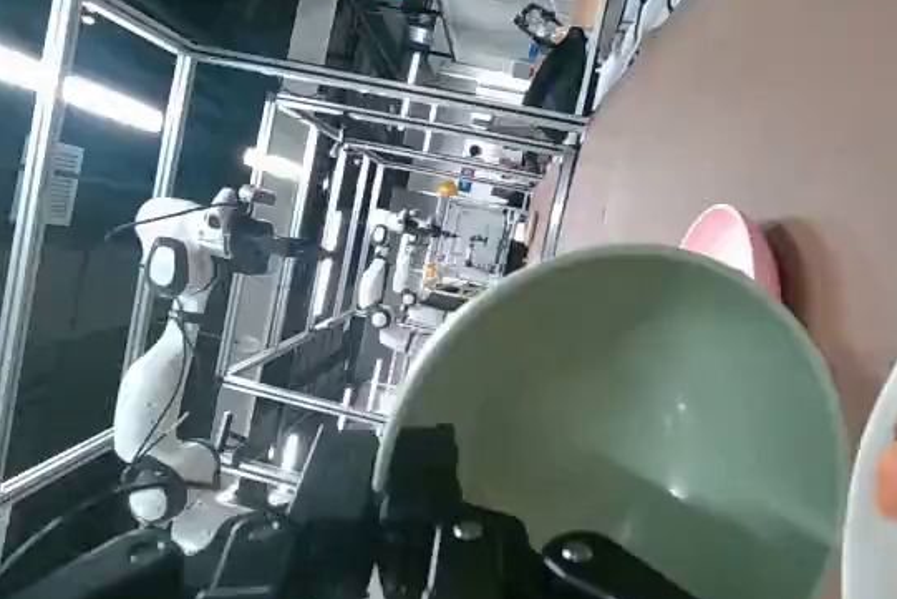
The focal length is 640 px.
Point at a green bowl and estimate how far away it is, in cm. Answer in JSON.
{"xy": [630, 395], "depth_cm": 17.3}
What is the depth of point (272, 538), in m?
0.101
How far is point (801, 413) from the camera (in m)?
0.148
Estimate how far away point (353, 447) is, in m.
0.135
